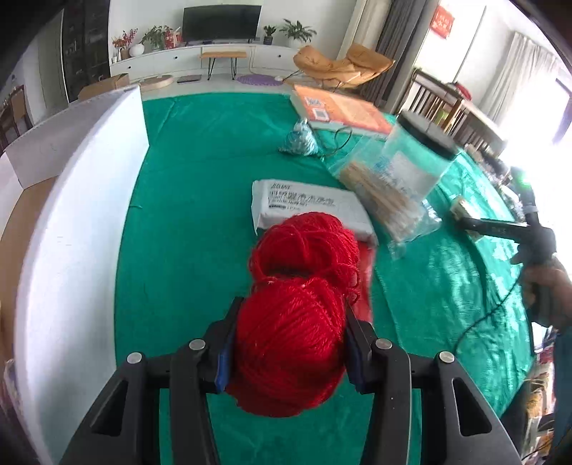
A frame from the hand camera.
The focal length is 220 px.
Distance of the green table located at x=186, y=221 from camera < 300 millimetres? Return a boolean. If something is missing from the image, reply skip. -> true
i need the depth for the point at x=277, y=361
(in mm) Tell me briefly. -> Roughly 78 millimetres from the viewpoint.
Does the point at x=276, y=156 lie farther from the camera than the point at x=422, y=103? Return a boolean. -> false
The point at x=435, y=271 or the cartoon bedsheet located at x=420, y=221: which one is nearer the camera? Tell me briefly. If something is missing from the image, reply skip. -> skip
